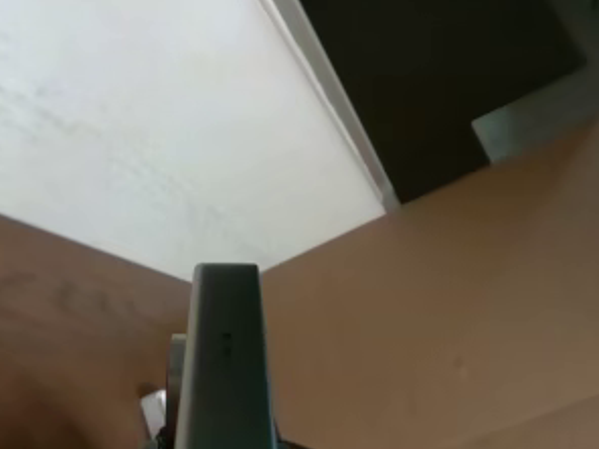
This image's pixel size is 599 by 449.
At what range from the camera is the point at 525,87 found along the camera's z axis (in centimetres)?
100.2

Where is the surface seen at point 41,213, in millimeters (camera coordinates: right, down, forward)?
(-295, -13, 725)

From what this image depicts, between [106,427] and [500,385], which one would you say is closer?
[106,427]

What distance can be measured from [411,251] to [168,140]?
60.6 centimetres

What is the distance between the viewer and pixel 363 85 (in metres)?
0.831

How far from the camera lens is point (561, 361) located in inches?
41.72

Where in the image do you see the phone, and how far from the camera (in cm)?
[229, 437], 7.8 cm

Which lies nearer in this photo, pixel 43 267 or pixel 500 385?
pixel 43 267

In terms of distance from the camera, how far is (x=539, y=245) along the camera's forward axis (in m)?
1.116

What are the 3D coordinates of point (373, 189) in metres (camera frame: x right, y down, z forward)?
(0.115, -0.056, 1.083)

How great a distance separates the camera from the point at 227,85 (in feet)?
2.108

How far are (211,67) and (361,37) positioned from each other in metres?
0.209

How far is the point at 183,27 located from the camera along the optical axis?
1.772 ft

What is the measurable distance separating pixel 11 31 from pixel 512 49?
2.145 ft

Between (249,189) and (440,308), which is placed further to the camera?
(440,308)

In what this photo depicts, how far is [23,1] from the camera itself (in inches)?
17.65

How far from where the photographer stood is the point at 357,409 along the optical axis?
1.134 m

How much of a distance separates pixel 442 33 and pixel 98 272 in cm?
52.3
